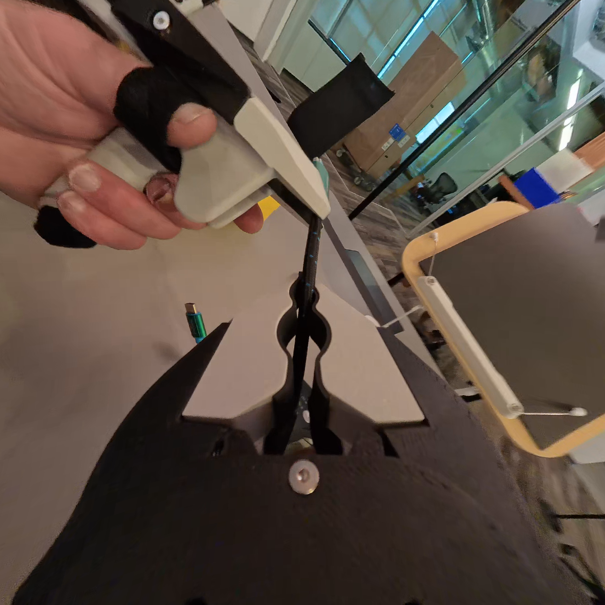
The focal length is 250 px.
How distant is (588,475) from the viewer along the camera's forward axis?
3.439 meters

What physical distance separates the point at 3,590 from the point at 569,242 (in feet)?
2.302

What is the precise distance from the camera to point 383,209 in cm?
408.3

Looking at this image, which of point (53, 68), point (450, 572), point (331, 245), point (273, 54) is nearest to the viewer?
point (450, 572)

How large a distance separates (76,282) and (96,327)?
0.164ft

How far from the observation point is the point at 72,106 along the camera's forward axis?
11.4 cm

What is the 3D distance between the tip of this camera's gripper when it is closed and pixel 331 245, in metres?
0.508

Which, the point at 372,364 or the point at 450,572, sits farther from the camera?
the point at 372,364

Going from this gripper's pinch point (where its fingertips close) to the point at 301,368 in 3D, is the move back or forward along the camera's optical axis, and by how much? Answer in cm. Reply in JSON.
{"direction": "back", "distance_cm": 2.6}

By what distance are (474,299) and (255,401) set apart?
402mm

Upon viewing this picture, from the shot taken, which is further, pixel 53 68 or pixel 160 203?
pixel 160 203

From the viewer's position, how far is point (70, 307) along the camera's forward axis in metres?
0.230

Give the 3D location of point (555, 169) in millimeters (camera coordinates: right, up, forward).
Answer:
(1249, 659, 1253)

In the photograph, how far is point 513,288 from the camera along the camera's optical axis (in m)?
0.374

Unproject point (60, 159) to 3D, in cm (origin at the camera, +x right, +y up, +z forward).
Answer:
(-12.8, 7.6, 13.4)

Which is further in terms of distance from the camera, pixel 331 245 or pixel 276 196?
pixel 331 245

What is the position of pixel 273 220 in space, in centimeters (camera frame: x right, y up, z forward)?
(-6.1, 17.0, 52.8)

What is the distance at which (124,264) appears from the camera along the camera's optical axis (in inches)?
11.12

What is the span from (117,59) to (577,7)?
14.126 feet

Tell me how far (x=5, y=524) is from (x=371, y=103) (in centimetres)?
136.4

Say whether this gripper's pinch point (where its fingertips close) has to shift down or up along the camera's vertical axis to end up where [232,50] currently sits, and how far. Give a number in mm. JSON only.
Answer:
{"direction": "up", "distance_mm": 974}

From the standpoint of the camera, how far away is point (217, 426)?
62 millimetres

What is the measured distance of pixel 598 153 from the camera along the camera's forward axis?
1838mm

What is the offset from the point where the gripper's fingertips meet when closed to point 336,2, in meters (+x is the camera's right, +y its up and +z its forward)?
(0.541, 4.732, 3.870)

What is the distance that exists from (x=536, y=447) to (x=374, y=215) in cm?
363.2

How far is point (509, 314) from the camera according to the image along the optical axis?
363mm

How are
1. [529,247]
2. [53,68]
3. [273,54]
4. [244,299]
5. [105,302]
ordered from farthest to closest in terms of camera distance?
[273,54] → [529,247] → [244,299] → [105,302] → [53,68]
